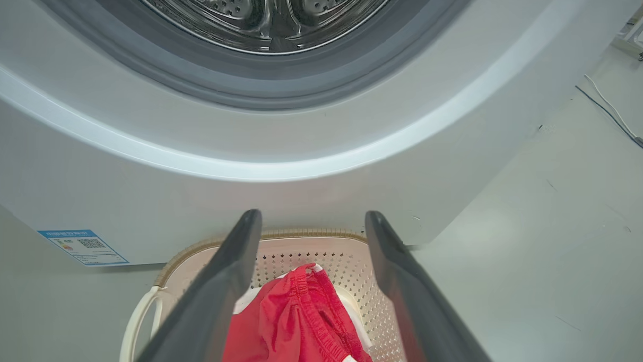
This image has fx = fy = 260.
Prompt: whats closer to the camera pixel (466, 181) or the grey seal at (265, 89)
A) pixel (466, 181) B) the grey seal at (265, 89)
Response: B

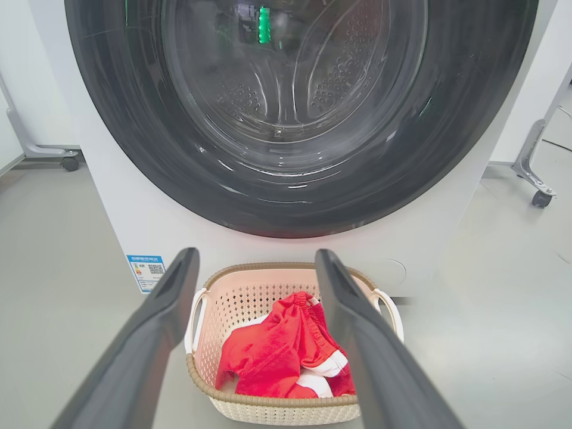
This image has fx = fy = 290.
Prompt: whats closer to the camera the washing machine door at (298, 208) or pixel (3, 195)
A) pixel (3, 195) B) the washing machine door at (298, 208)
Response: B

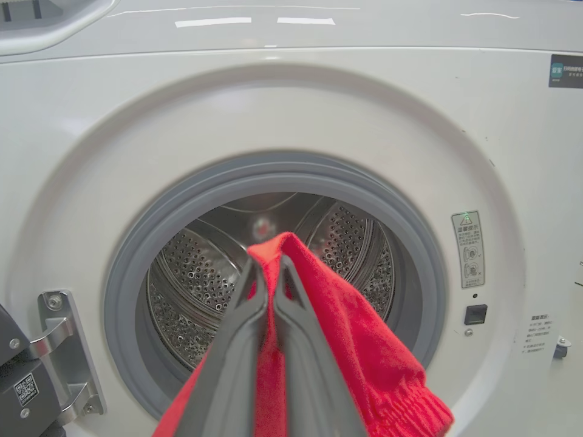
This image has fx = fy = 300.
Prompt: whats closer to the camera pixel (517, 175) or pixel (95, 97)
A) pixel (517, 175) B) pixel (95, 97)
Response: B

